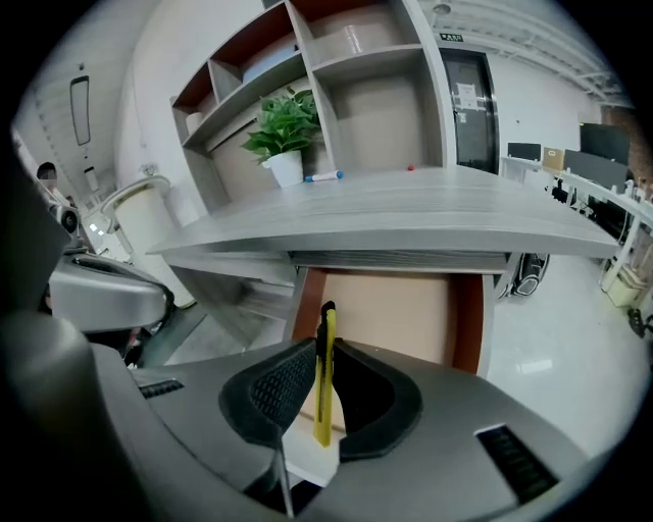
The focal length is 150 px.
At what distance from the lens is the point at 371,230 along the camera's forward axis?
0.229ft

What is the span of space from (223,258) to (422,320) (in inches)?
11.27

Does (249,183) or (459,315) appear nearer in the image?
(459,315)

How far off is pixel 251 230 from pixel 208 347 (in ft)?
3.08

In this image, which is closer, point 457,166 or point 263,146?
point 457,166

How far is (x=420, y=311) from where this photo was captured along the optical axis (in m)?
0.16

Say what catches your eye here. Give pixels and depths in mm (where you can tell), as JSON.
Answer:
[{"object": "open drawer", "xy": [408, 305], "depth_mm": 165}, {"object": "yellow utility knife", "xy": [322, 403]}]

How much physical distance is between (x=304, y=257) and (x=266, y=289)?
661mm

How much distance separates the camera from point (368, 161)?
1.330 ft

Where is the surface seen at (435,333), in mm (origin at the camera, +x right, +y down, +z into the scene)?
(124, 83, 142)

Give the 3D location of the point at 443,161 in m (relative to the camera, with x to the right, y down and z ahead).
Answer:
(0.248, -0.208, 0.244)

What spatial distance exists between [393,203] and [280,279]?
156 millimetres

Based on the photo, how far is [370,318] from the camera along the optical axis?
0.17m

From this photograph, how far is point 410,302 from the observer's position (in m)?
0.17

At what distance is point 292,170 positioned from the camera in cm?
41.4

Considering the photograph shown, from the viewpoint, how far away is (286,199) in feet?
0.71

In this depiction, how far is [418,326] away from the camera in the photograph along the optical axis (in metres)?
0.15

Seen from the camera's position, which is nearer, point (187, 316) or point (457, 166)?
point (457, 166)
